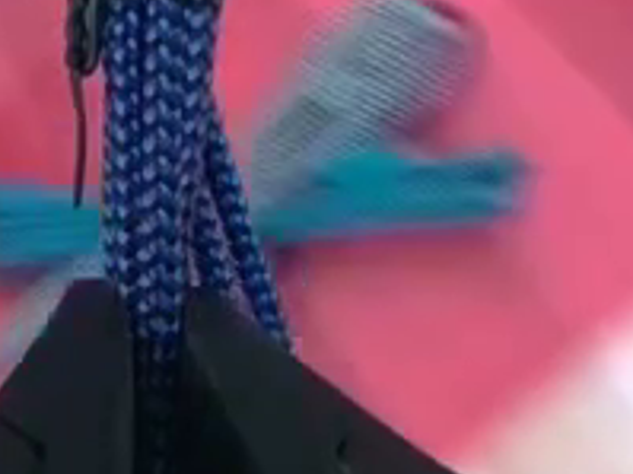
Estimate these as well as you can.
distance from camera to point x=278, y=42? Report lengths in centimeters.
31.6 cm.
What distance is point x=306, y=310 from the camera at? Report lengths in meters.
0.298 m.
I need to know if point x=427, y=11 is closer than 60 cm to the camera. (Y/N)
Y.
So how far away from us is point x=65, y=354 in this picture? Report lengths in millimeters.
85 mm.
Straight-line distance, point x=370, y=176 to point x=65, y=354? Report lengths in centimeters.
19.7 cm.
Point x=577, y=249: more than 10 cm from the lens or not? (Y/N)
Y.
